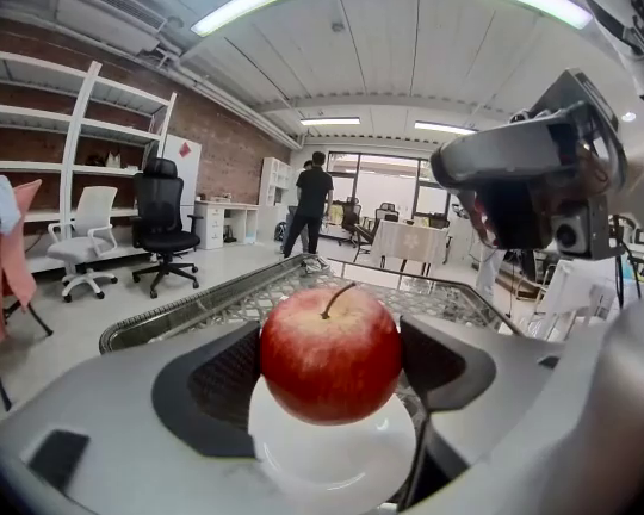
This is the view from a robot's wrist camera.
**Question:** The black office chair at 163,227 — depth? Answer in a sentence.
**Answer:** The estimated depth of the black office chair at 163,227 from the camera is 1318 mm.

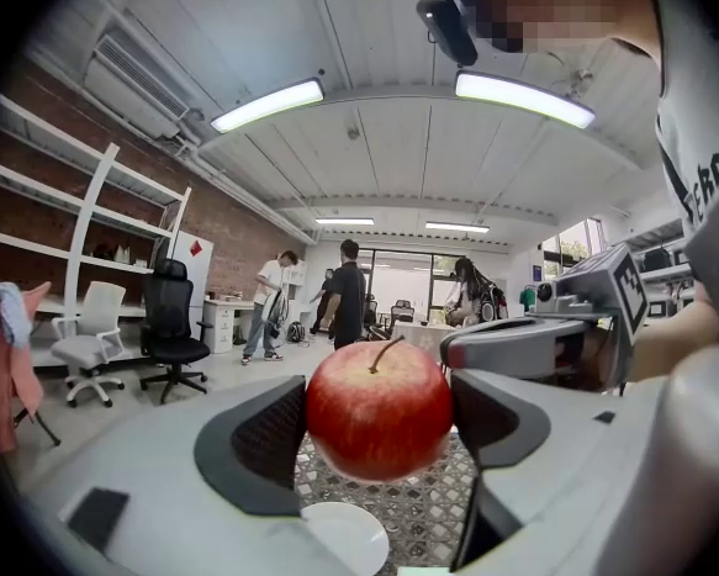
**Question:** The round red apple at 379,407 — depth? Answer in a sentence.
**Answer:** The estimated depth of the round red apple at 379,407 from the camera is 78 mm.

